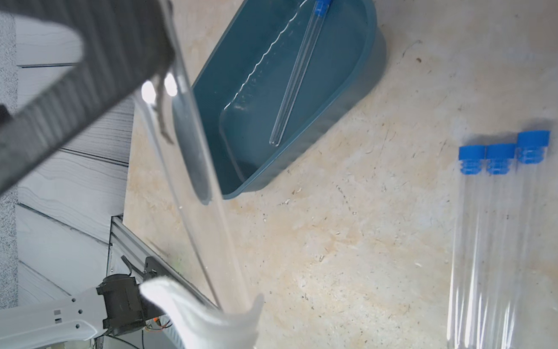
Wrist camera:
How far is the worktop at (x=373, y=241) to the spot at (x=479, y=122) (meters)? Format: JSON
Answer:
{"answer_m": 0.124}
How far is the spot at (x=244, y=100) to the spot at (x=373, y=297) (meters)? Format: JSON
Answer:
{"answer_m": 0.272}
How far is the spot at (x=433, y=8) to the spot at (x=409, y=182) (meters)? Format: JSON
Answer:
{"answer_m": 0.139}
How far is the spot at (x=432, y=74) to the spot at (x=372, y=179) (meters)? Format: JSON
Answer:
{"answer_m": 0.095}
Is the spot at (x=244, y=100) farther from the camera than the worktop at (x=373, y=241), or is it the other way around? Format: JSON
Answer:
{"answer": "spot at (x=244, y=100)"}
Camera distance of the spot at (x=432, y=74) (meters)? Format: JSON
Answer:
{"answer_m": 0.285}
